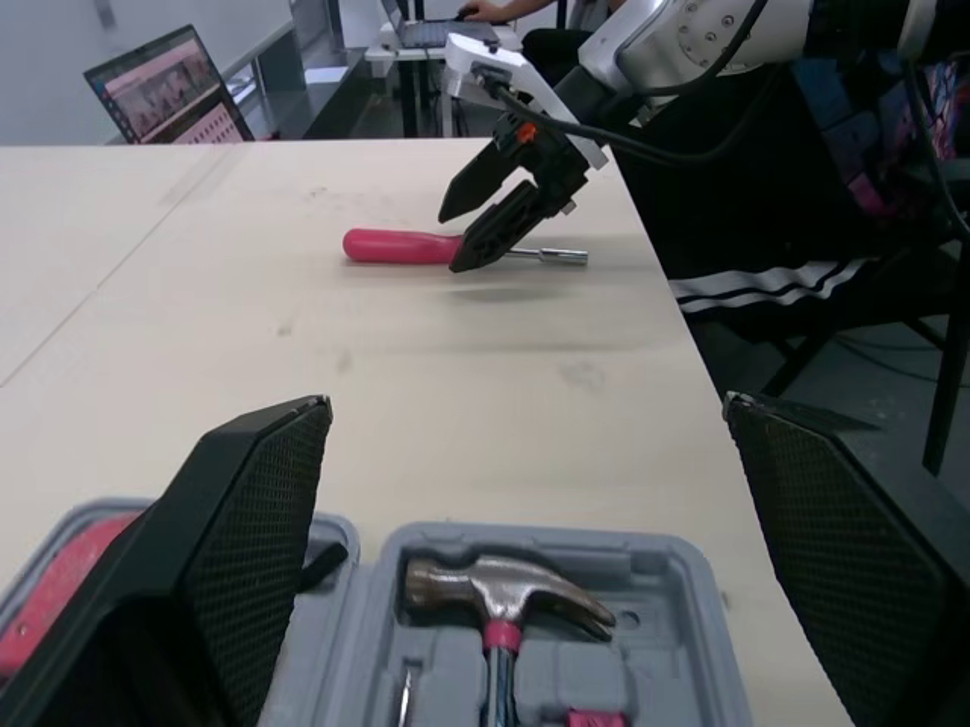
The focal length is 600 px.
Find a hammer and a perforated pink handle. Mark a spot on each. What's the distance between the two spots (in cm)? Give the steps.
Hammer: pixel (500, 586), depth ≈ 21.3 cm
Perforated pink handle: pixel (366, 246), depth ≈ 40.9 cm
Difference in the image plane ≈ 18.1 cm
Depth difference = 40.9 - 21.3 = 19.6 cm
Straight-line distance = √(difference in the image plane² + depth difference²) = √(18.1² + 19.6²) = 26.7 cm
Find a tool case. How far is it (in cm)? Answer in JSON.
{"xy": [664, 673], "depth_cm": 19.0}
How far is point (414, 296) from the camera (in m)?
0.383
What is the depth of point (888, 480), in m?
0.066
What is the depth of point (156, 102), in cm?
98.9
